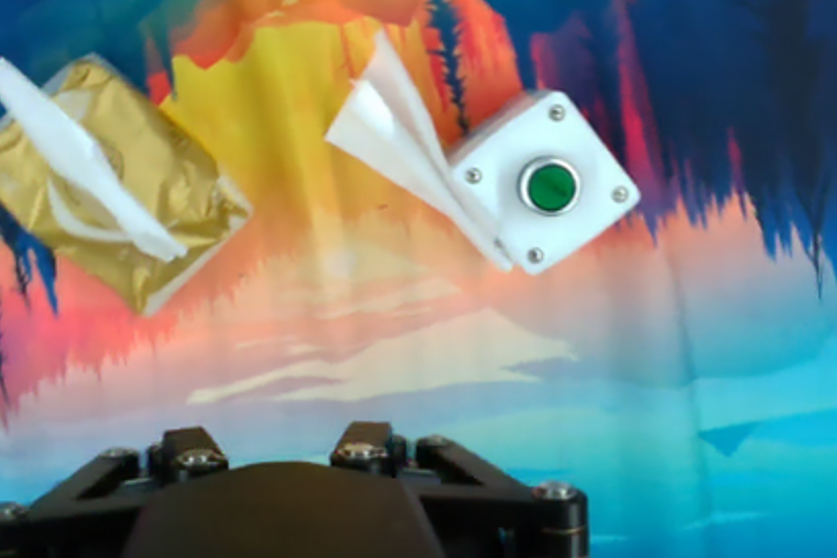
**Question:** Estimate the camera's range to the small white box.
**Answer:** 46.7 cm

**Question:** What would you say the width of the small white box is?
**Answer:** 7.3 cm

